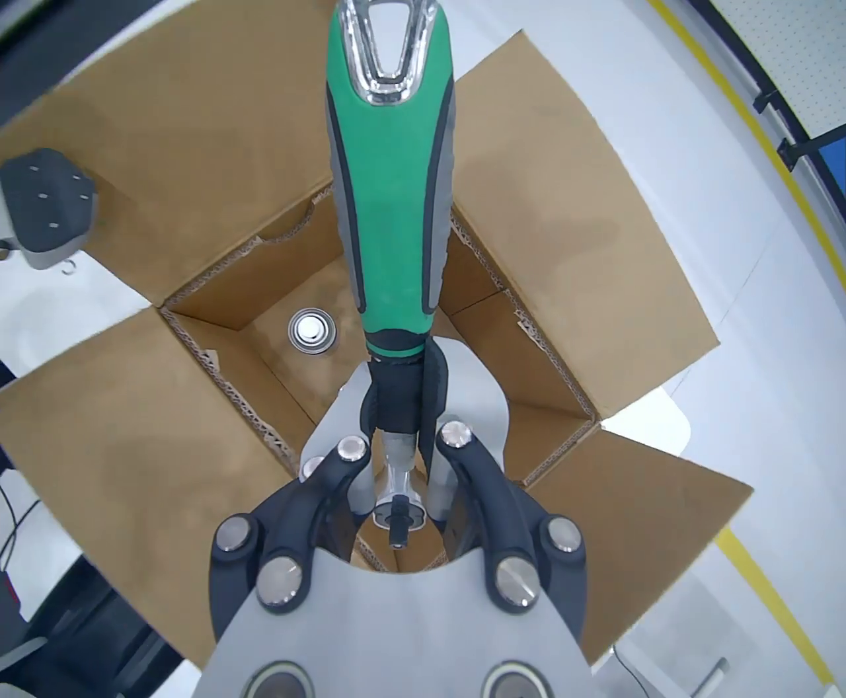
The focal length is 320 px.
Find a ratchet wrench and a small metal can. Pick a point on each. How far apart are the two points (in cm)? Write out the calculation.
Ratchet wrench: pixel (390, 197), depth: about 7.2 cm
Small metal can: pixel (311, 330), depth: about 29.2 cm
Offset in the image plane: about 8.9 cm
Depth offset = 29.2 - 7.2 = 22.0 cm
Distance = sqrt(offset in the image plane^2 + depth offset^2) = sqrt(8.9^2 + 22.0^2) = 23.7 cm
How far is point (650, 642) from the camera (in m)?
1.208
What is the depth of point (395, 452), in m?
0.125
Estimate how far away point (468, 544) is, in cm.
7.4
